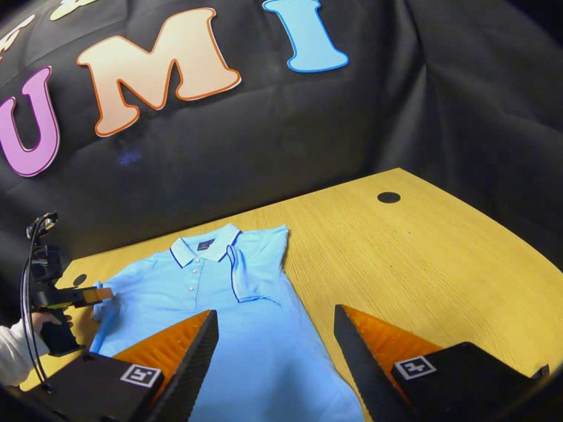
distance to point (x=224, y=266) minus distance to point (x=209, y=307) - 0.084 m
distance from camera to the wooden table at (x=450, y=265) - 0.300 m
the wooden table at (x=450, y=265) → point (x=307, y=326) length - 0.248 m
